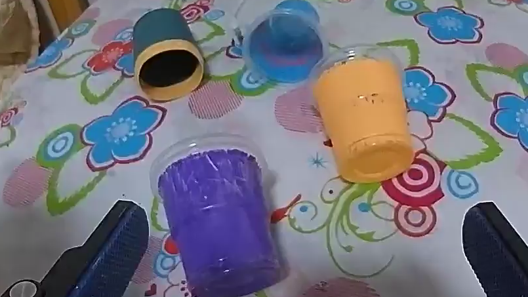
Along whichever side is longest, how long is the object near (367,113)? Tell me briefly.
Probably 9.9 cm.
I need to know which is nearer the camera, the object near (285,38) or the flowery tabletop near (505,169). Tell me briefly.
Looks like the flowery tabletop.
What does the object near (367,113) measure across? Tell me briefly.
6.2 cm
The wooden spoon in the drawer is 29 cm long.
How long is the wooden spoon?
29 cm
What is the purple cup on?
The purple cup is on a flowery tablecloth.
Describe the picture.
Several colorful cups lie on a flower-patterned tablecloth, with two gripper fingers at the bottom edges.
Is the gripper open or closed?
It's open.
